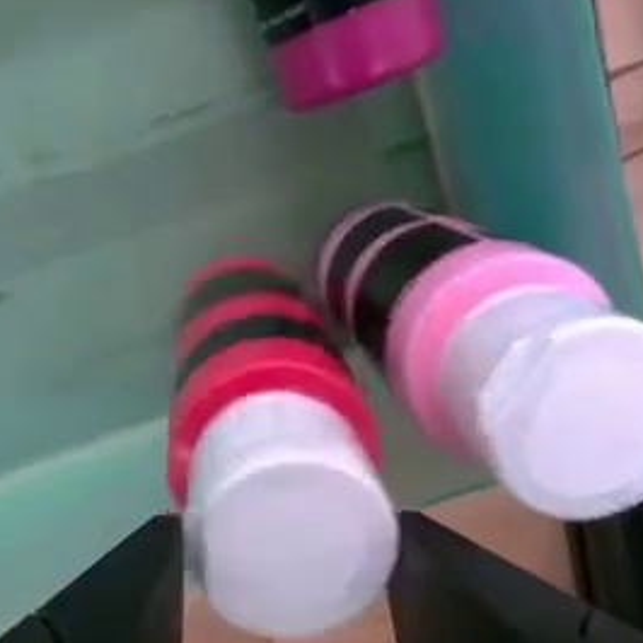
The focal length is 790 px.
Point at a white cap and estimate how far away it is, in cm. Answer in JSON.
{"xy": [291, 513], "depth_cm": 9.1}
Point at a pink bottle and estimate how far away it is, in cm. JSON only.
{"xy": [542, 383], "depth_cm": 9.3}
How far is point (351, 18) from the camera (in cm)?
13.7
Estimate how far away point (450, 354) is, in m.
0.107
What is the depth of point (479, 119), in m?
0.177
